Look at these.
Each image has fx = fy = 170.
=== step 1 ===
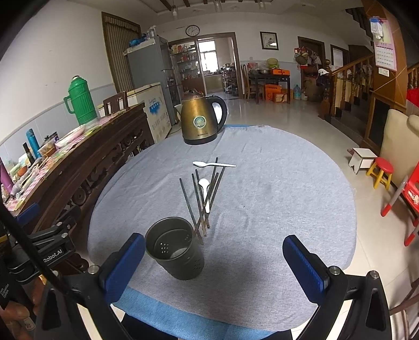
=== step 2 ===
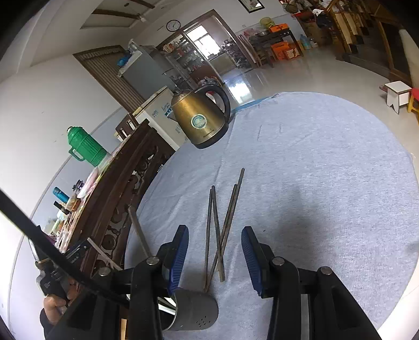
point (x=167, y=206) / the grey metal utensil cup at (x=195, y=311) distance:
13.9 inches.
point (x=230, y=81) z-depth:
146.8 inches.
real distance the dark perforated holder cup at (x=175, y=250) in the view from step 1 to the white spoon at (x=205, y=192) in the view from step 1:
8.4 inches.
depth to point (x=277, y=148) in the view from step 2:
14.5 inches.
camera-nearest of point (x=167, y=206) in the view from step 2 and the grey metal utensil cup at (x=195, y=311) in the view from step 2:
The grey metal utensil cup at (x=195, y=311) in the view from step 2.
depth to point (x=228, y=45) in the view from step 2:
138.6 inches.
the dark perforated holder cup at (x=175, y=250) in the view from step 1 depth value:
9.9 inches.
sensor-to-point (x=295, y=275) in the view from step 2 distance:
2.2 inches.
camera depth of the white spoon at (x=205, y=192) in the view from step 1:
17.6 inches.
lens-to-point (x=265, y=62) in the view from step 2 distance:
127.0 inches.
